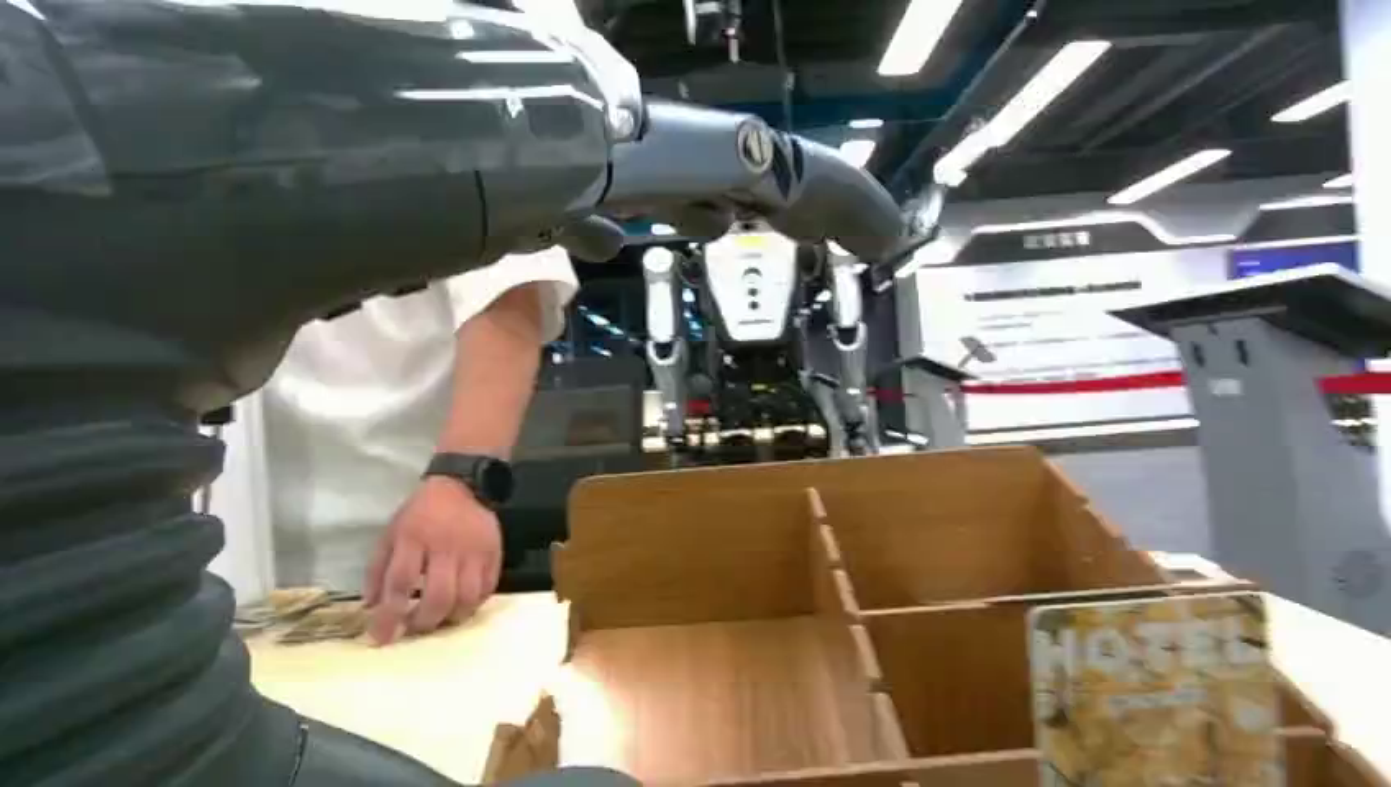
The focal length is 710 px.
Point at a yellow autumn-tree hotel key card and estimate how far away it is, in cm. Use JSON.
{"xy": [1157, 700], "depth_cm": 15.7}
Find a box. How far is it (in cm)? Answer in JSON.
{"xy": [804, 597], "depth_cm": 28.0}
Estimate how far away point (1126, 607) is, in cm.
15.8
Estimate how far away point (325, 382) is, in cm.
71.4
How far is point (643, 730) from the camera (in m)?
0.23
